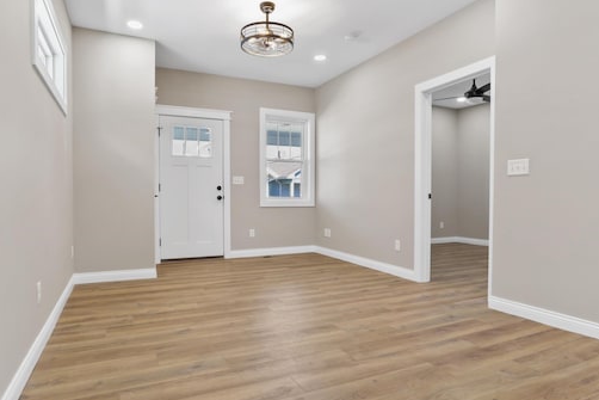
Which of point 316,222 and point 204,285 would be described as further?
point 316,222

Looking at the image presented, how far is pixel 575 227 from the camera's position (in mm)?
2534

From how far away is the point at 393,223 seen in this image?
4370mm

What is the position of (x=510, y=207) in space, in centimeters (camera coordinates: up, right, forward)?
(-6, 165, 295)

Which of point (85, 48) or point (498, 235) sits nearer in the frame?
point (498, 235)

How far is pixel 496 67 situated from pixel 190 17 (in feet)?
9.23

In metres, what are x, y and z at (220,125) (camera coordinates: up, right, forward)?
(1.08, -1.18, 5.36)

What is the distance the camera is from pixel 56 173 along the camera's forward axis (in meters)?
2.74

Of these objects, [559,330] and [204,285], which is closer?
[559,330]

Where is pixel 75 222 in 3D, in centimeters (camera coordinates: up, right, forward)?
(-24, -237, 372)

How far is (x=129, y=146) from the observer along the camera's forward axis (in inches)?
156

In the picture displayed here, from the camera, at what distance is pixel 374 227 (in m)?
4.68

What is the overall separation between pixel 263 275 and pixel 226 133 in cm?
228

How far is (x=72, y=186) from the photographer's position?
362 cm

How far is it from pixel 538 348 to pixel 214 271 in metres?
3.29

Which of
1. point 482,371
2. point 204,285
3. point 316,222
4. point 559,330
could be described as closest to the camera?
point 482,371

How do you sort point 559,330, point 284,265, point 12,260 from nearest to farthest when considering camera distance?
point 12,260
point 559,330
point 284,265

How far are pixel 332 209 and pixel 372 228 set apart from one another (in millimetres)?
1003

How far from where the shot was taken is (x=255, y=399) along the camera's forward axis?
1593 millimetres

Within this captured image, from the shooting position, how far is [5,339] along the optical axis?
4.66 feet

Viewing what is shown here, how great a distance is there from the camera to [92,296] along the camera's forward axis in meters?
3.23

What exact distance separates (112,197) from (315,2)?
2854 mm

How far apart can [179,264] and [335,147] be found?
280 centimetres
